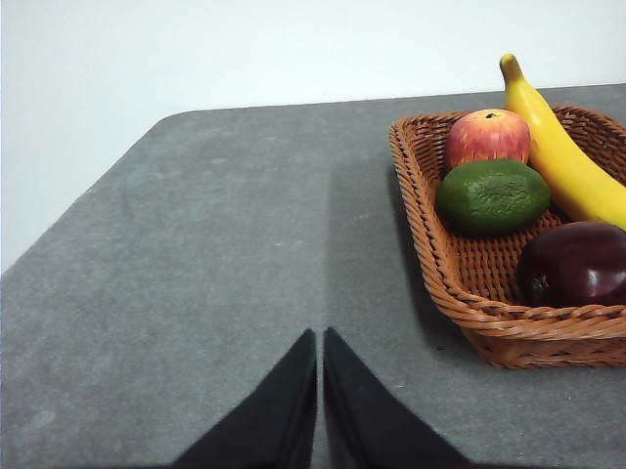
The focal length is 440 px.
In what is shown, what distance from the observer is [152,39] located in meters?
0.666

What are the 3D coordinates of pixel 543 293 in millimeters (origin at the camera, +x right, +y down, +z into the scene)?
(125, 33, 251)

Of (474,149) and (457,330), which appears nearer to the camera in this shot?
(457,330)

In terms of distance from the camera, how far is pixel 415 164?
360 mm

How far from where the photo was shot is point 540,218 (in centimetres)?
35.3

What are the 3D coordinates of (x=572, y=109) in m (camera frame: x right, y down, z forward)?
(0.240, -0.119, 0.424)

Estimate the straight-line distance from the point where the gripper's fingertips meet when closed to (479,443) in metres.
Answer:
0.139

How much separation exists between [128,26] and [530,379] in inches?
27.23

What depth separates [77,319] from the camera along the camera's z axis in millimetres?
312

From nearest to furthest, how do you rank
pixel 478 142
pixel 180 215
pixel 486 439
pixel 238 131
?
pixel 486 439, pixel 478 142, pixel 180 215, pixel 238 131

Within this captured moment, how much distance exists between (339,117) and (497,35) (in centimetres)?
26.5

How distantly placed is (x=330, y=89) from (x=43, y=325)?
53.1 centimetres

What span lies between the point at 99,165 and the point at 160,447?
658 millimetres

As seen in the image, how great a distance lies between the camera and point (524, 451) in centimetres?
21.1

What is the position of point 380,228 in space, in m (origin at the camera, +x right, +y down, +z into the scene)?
(0.053, -0.006, 0.384)

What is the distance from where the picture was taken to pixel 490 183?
12.48 inches

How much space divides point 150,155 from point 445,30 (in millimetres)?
457

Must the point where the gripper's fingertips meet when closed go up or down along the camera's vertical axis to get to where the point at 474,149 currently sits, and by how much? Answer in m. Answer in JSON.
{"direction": "up", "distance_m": 0.099}

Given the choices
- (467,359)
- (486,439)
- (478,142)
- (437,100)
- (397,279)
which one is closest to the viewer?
(486,439)

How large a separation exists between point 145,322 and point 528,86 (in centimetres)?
37.2

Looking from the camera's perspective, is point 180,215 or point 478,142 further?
point 180,215

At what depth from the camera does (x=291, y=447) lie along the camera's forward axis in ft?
0.271

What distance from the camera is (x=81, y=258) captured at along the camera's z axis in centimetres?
37.7

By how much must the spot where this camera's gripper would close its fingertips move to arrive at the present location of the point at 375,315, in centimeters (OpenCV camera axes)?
(3.5, 2.3, 17.1)

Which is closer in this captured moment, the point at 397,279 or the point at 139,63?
the point at 397,279

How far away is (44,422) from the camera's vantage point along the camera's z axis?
243mm

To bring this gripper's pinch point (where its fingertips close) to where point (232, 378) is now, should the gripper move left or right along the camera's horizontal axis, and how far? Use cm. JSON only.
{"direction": "left", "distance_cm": 5.2}
